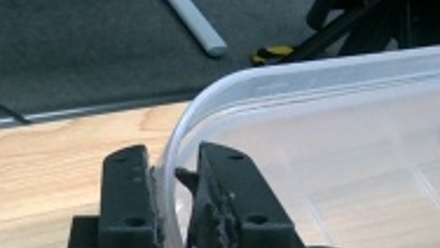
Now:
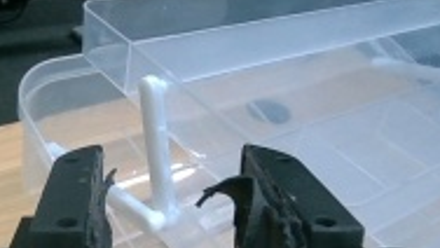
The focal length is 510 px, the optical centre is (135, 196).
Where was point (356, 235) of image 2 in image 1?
on the gripper
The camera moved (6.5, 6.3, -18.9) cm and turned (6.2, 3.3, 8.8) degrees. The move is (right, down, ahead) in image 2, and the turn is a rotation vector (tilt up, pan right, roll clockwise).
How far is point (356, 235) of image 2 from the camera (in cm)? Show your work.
Same point in image 1: it moves with the camera, so can't triangulate
Depth by eye ≈ 8.1 cm
